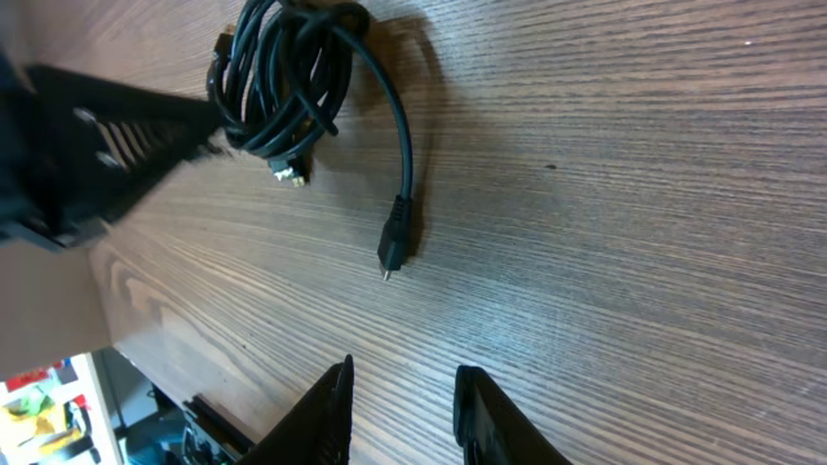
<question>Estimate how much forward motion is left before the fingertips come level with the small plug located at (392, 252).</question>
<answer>14 cm from the fingertips.</answer>
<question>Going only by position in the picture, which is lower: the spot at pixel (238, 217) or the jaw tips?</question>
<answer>In the picture, the jaw tips appear lower than the spot at pixel (238, 217).</answer>
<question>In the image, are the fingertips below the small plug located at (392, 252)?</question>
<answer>Yes.</answer>
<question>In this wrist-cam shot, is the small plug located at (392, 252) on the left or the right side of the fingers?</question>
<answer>Going by the photo, left.</answer>
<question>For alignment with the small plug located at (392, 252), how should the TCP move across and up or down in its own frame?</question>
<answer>Move the gripper 1 cm to the left and 4 cm down.</answer>
